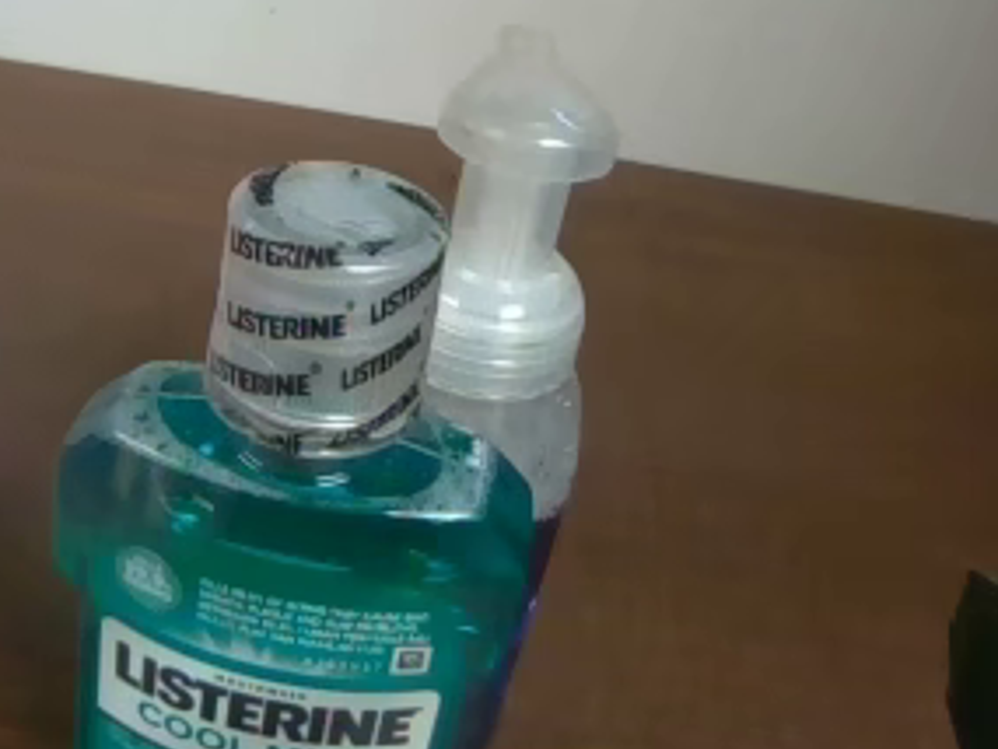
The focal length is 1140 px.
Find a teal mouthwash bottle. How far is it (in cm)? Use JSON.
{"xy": [295, 526], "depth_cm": 16.1}
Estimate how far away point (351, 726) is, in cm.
17.2
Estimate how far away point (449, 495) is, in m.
0.169
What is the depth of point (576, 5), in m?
0.590
